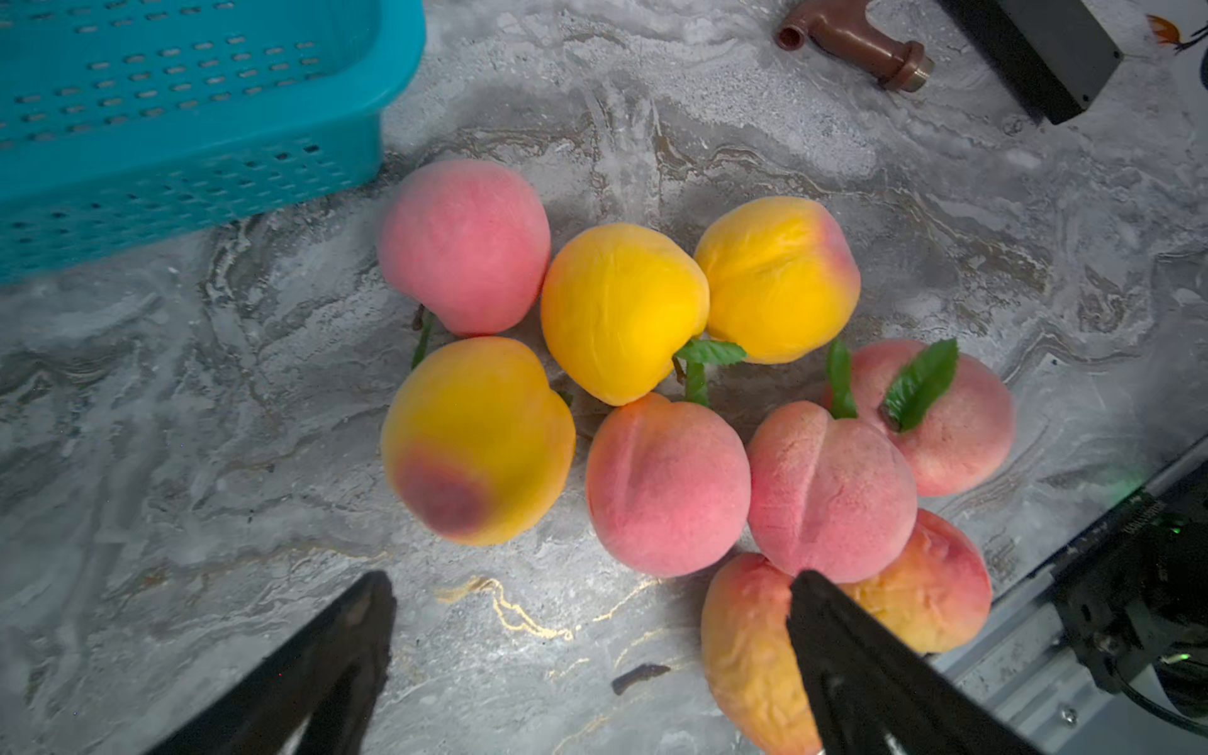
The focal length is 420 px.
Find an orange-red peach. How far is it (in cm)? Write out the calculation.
Location: (669, 473)
Opposite edges: (587, 467), (748, 508)
Span in the image = √((748 − 587)² + (508 − 467)²) = 166 px
Actual span ≈ 7.0 cm
Depth = focal length × actual span / span in the image = 420 × 7.0 / 166 = 17.7 cm
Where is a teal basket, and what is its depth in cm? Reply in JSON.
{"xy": [161, 161], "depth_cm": 11.5}
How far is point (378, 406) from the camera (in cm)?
21.5
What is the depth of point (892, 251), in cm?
28.5
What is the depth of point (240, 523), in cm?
19.9
